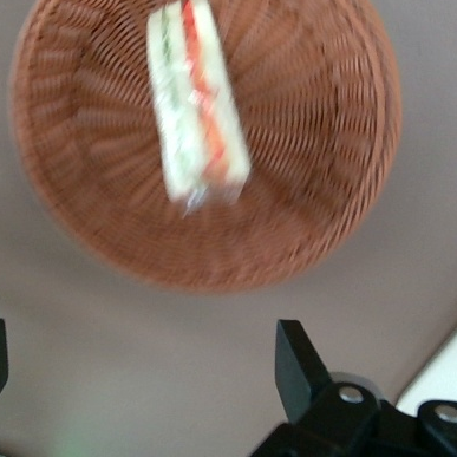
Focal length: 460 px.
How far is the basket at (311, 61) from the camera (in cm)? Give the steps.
Actual span ≈ 28.7 cm
Opposite edges: (12, 100), (399, 100)
Span in the image = 399 − 12 = 387 px
Depth = focal length × actual span / span in the image = 460 × 28.7 / 387 = 34.1 cm
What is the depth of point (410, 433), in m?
0.097
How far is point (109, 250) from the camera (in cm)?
40.1
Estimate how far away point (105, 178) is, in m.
0.417
